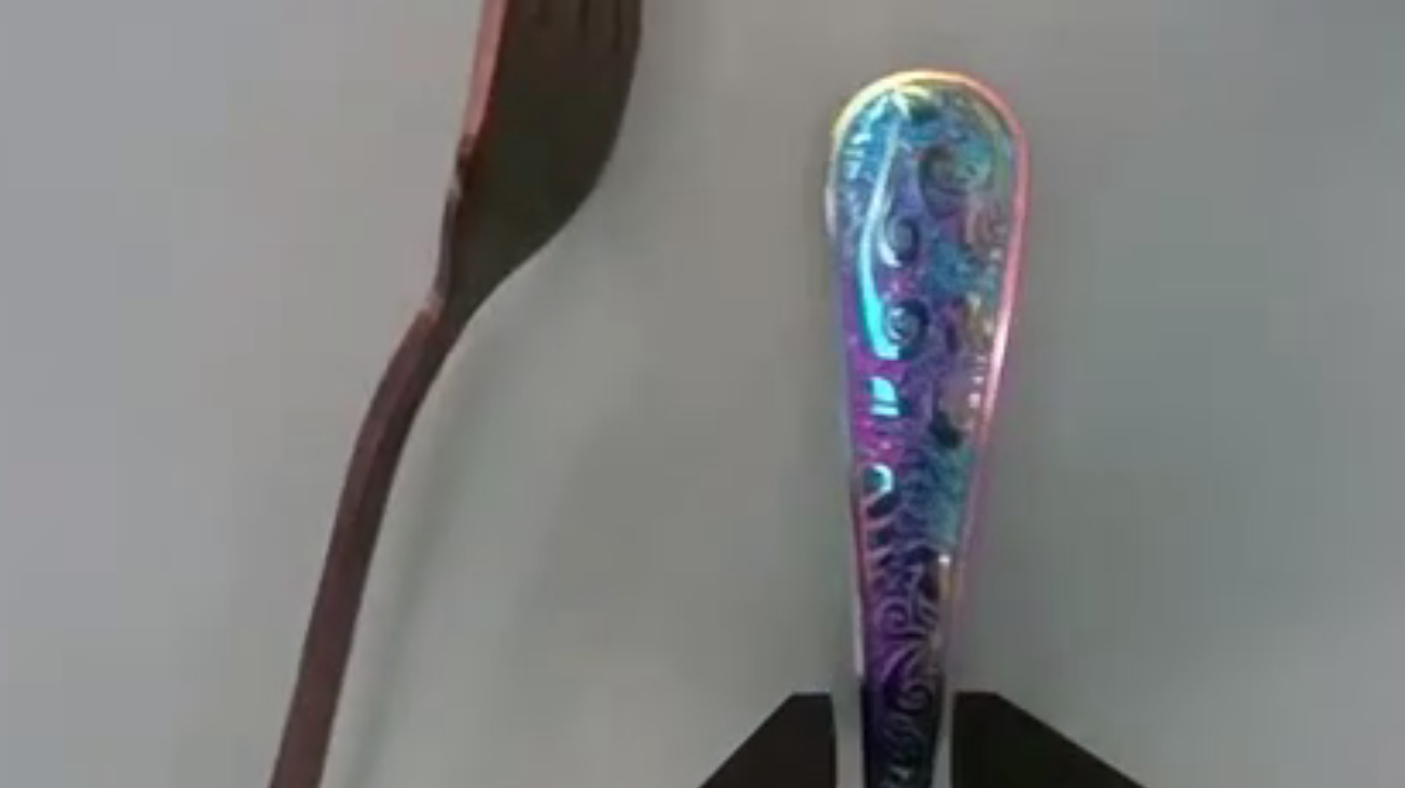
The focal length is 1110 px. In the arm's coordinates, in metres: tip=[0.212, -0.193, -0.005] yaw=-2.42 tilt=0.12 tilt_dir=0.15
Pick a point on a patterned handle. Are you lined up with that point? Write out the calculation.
Patterned handle: at (899, 755)
Going straight down, the gripper lands at: (887, 736)
Gap right in the image ~ 0.002 m
Gap up in the image ~ -0.001 m
Image right, in the arm's axes = (cos(yaw), sin(yaw)) = (cos(-2.42), sin(-2.42)) = (-0.751, -0.661)
Image up, in the arm's axes = (-sin(yaw), cos(yaw)) = (0.661, -0.751)
Move = gap right * image right + gap up * image up = 0.002 * (-0.751, -0.661) + (-0.001) * (0.661, -0.751) = (-0.002, -0.001) m
Target = tip + move = (0.212, -0.193) + (-0.002, -0.001) = (0.210, -0.194) m
Distance to move = sqrt((-0.002)**2 + (-0.001)**2) = 0.002 m
Lined up (within 0.02 m)? 0.002 < 0.02, so yes
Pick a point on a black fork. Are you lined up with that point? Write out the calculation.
Black fork: at (546, 114)
Going straight down, the gripper lands at: (887, 736)
Gap right in the image ~ -0.028 m
Gap up in the image ~ 0.057 m
Image right, in the arm's axes = (cos(yaw), sin(yaw)) = (cos(-2.42), sin(-2.42)) = (-0.751, -0.661)
Image up, in the arm's axes = (-sin(yaw), cos(yaw)) = (0.661, -0.751)
Move = gap right * image right + gap up * image up = -0.028 * (-0.751, -0.661) + 0.057 * (0.661, -0.751) = (0.059, -0.024) m
Target = tip + move = (0.212, -0.193) + (0.059, -0.024) = (0.271, -0.217) m
Distance to move = sqrt(0.059**2 + (-0.024)**2) = 0.064 m
Lined up (within 0.02 m)? 0.064 >= 0.02, so no
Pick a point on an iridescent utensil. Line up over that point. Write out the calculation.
Iridescent utensil: at (916, 361)
Going straight down, the gripper lands at: (887, 736)
Gap right in the image ~ 0.002 m
Gap up in the image ~ 0.037 m
Image right, in the arm's axes = (cos(yaw), sin(yaw)) = (cos(-2.42), sin(-2.42)) = (-0.751, -0.661)
Image up, in the arm's axes = (-sin(yaw), cos(yaw)) = (0.661, -0.751)
Move = gap right * image right + gap up * image up = 0.002 * (-0.751, -0.661) + 0.037 * (0.661, -0.751) = (0.023, -0.029) m
Target = tip + move = (0.212, -0.193) + (0.023, -0.029) = (0.235, -0.222) m
Distance to move = sqrt(0.023**2 + (-0.029)**2) = 0.037 m
Lined up before moving (within 0.02 m)? 0.037 >= 0.02, so no
